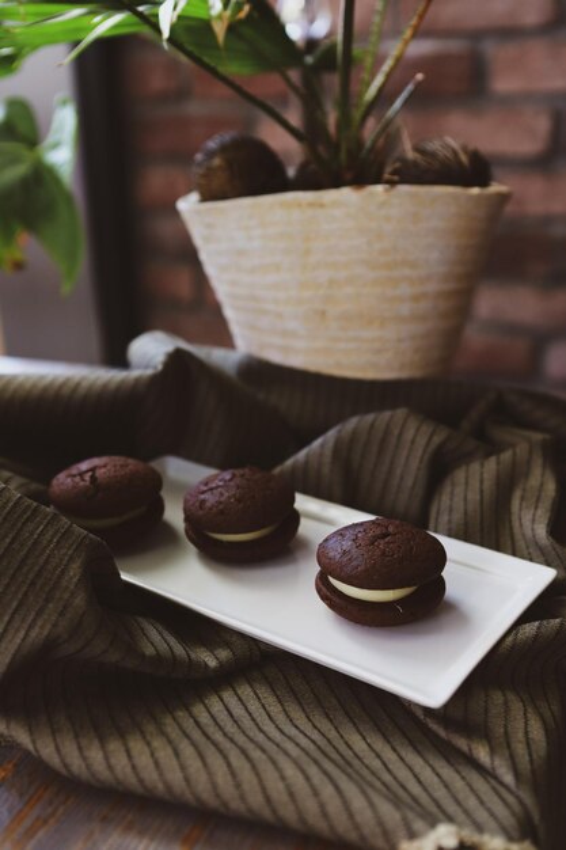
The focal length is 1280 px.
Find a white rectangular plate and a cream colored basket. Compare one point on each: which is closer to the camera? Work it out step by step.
White rectangular plate: pixel (314, 625), depth ≈ 73.0 cm
Cream colored basket: pixel (348, 274), depth ≈ 92.3 cm
Compare the depths: 73.0 < 92.3
Answer: white rectangular plate
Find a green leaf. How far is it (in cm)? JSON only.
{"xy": [54, 222], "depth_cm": 113.0}
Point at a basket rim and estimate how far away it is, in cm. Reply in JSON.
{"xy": [338, 193], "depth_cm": 89.4}
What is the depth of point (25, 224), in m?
1.12
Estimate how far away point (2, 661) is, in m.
0.68
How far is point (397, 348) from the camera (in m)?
0.95
